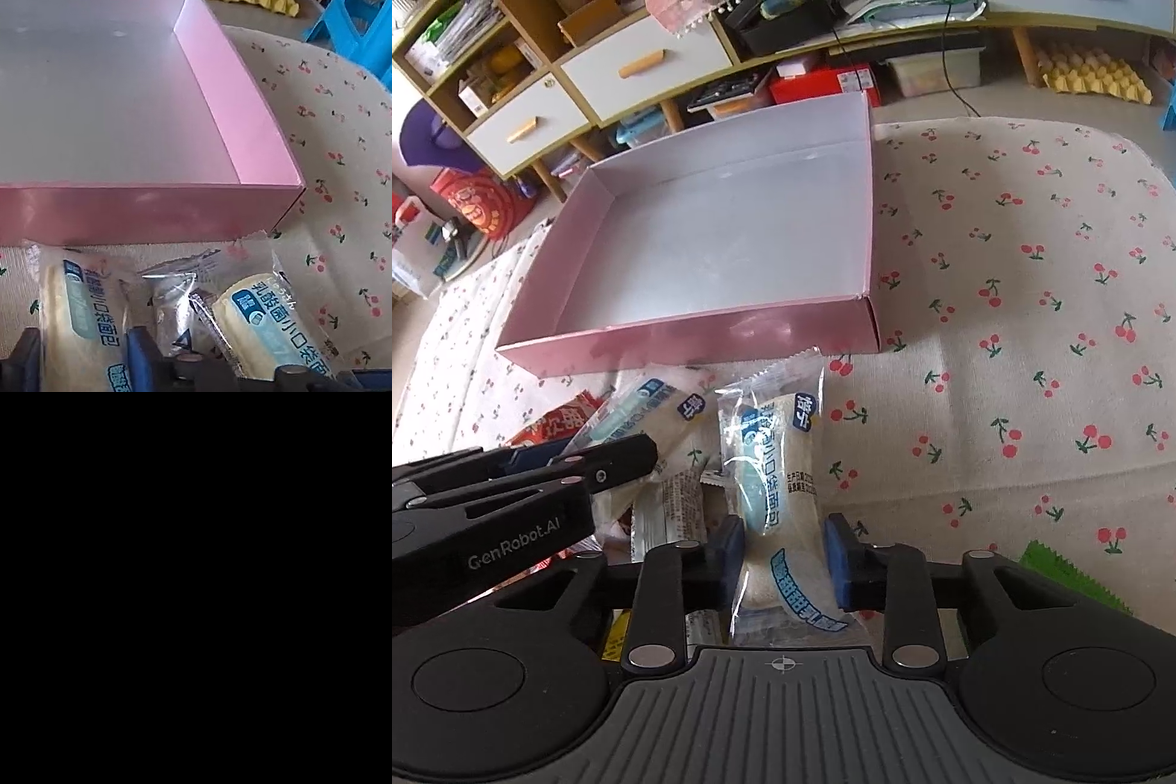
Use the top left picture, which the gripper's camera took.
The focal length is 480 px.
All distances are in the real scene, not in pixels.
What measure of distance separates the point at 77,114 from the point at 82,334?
166 mm

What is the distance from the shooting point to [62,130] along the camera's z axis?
10.31 inches

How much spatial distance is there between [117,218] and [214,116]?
0.129 meters

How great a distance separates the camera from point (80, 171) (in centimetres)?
24.8

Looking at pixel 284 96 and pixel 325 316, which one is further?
pixel 284 96

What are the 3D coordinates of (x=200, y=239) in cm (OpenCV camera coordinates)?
(0.3, 2.2, 24.5)

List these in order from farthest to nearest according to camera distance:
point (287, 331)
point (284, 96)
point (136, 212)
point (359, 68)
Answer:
point (359, 68), point (284, 96), point (136, 212), point (287, 331)

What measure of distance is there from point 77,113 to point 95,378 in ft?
0.596

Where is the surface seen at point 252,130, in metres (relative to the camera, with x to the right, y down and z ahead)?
(0.034, -0.038, 0.276)

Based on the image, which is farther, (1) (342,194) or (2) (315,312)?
(1) (342,194)

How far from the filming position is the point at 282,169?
25.0cm

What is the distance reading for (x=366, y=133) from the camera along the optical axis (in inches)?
14.83

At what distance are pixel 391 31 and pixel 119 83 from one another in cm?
74.4

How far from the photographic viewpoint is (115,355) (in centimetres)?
13.8

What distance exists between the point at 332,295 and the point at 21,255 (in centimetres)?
16.7

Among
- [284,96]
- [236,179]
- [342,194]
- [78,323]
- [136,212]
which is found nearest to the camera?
[78,323]

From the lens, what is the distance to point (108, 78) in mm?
305

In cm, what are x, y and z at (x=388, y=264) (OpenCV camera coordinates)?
(12.7, 4.1, 29.0)

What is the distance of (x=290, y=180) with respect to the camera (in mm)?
242

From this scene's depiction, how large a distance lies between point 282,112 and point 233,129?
0.240ft

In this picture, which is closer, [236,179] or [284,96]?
[236,179]

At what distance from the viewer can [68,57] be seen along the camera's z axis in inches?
12.03

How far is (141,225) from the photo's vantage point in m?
0.218
